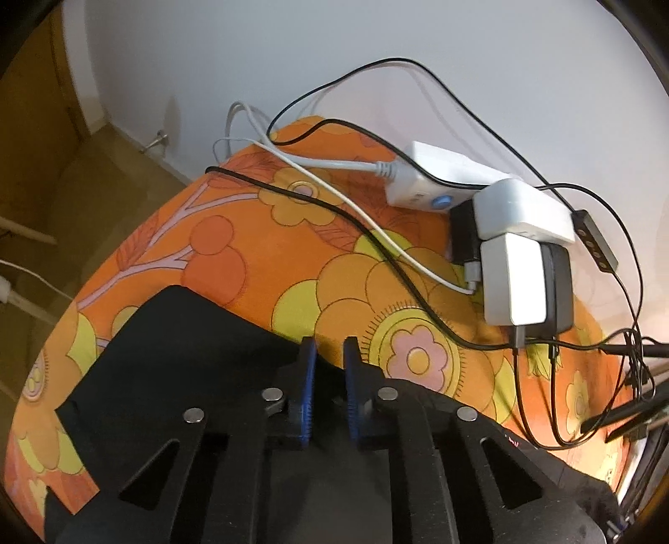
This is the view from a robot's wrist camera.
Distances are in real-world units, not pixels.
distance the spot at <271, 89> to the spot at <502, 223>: 33.1 centimetres
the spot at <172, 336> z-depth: 11.0 centimetres
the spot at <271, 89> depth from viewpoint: 27.9 centimetres
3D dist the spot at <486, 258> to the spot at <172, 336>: 17.9 centimetres
